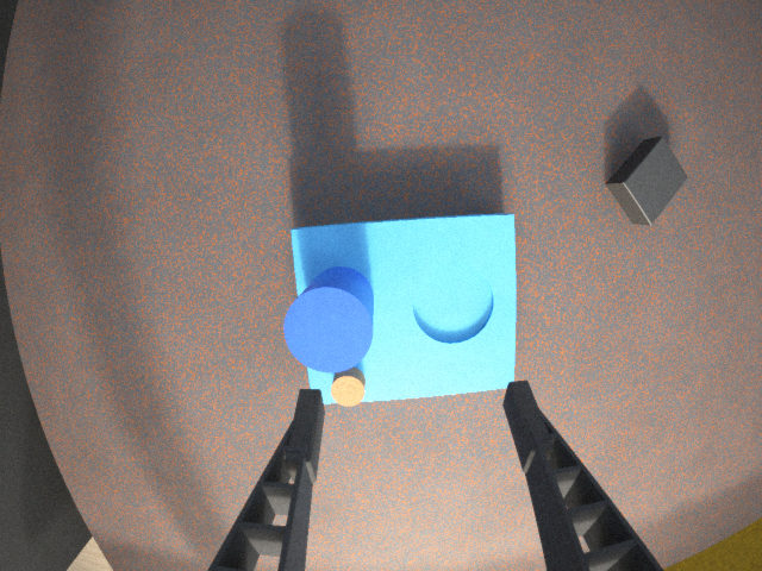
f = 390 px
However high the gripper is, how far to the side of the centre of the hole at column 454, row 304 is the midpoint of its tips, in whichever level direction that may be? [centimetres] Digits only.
3.4
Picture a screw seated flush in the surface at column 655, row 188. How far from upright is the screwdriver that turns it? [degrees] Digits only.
0
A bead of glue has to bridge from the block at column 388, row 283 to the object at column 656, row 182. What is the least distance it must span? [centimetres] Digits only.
8.4
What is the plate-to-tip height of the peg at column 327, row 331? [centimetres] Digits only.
6.3
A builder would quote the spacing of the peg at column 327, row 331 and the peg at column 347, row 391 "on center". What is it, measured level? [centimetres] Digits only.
5.3
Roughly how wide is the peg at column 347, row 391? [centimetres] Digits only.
2.0
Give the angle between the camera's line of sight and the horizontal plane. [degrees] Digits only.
79
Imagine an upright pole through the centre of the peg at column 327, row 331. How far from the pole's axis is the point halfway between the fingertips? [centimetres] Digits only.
3.8
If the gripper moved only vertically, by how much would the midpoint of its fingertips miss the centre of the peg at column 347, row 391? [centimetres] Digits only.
4.9
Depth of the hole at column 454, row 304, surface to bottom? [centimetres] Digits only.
0.4
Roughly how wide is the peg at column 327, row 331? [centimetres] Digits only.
3.9
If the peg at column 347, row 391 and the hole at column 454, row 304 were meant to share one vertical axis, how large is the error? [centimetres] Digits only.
8.0
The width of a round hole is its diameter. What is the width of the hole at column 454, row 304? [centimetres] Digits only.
5.0
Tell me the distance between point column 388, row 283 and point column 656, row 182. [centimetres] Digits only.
19.8
